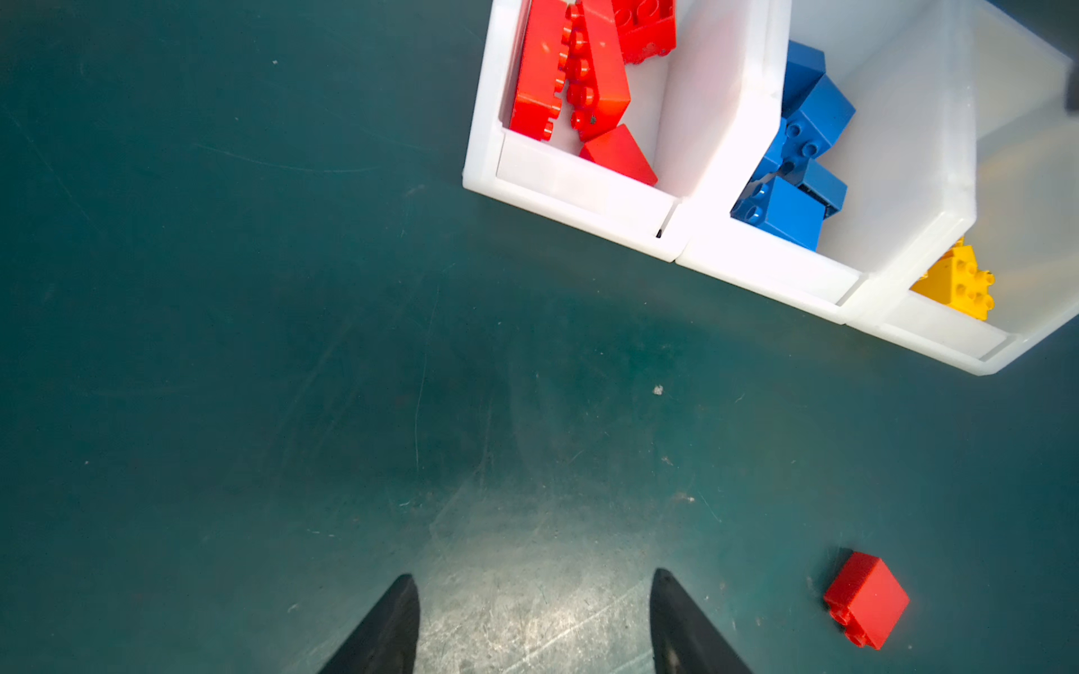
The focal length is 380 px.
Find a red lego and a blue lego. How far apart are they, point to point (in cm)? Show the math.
Red lego: at (867, 600), depth ~ 22.2 cm
Blue lego: at (811, 176), depth ~ 22.4 cm
Gap in the image plane ~ 23.7 cm
Depth gap = 22.4 - 22.2 = 0.2 cm
Total distance = sqrt(gap in the image plane**2 + depth gap**2) = sqrt(23.7**2 + 0.2**2) = 23.7 cm
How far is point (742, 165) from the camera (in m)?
0.18
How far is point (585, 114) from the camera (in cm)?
21.5
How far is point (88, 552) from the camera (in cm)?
15.4
